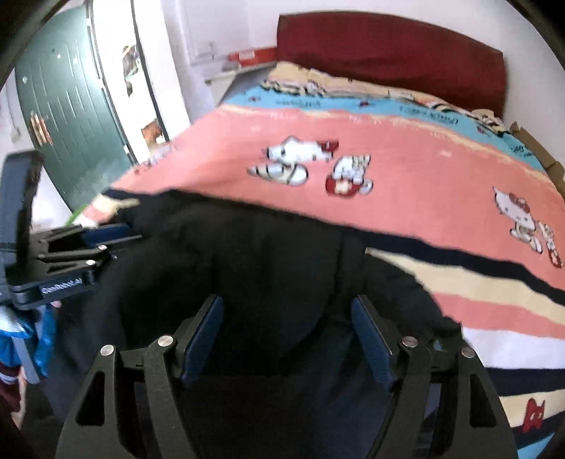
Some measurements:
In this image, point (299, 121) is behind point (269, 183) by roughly 197 millimetres.
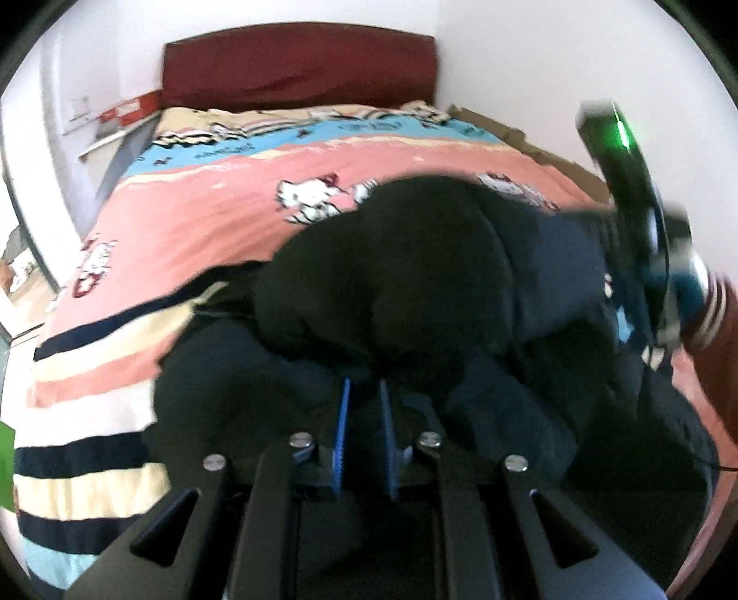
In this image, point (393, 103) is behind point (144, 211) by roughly 816 millimetres.
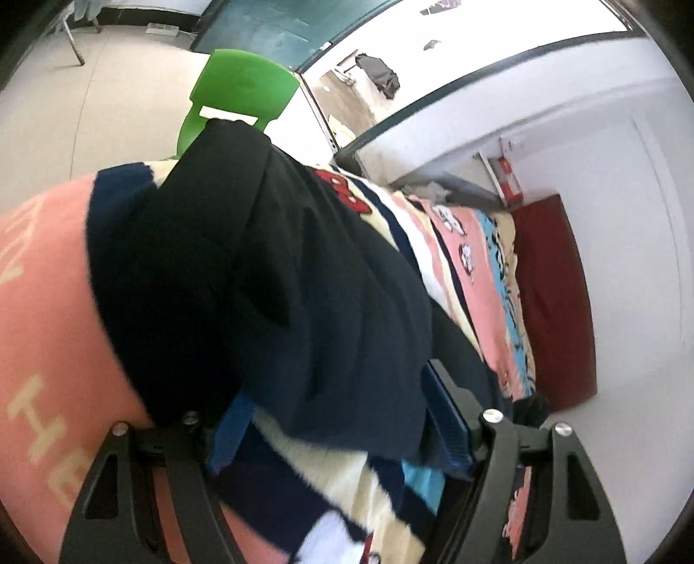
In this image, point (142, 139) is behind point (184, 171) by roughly 395 millimetres.
